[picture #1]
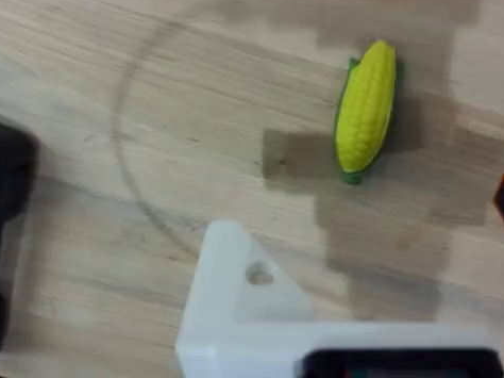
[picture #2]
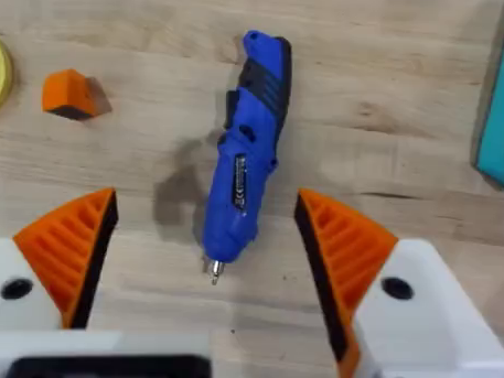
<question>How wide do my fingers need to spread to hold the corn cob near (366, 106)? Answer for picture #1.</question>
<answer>34 mm</answer>
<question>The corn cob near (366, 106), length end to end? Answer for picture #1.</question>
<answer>95 mm</answer>
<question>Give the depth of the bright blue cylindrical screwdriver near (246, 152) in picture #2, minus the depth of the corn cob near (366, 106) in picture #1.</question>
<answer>109 mm</answer>
